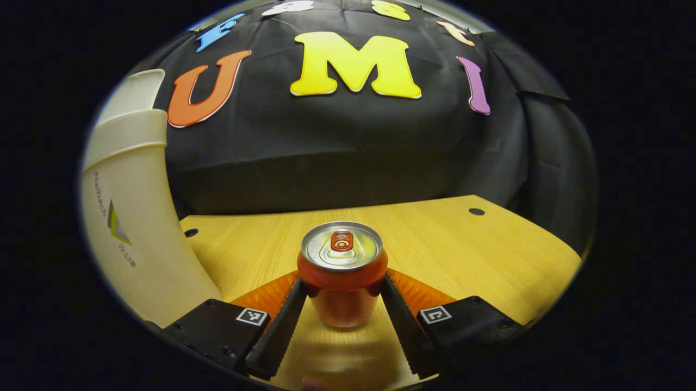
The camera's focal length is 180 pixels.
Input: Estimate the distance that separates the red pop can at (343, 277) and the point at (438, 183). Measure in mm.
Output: About 480 millimetres.
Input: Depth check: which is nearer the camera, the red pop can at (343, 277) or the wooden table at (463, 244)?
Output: The nearer one is the red pop can.
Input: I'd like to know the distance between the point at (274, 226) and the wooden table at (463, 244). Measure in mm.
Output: I get 427 millimetres.
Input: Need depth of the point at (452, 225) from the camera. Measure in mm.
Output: 360 millimetres or so.
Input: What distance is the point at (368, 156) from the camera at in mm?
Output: About 421 millimetres from the camera.
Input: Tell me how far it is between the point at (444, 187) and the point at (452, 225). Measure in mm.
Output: I get 172 millimetres.
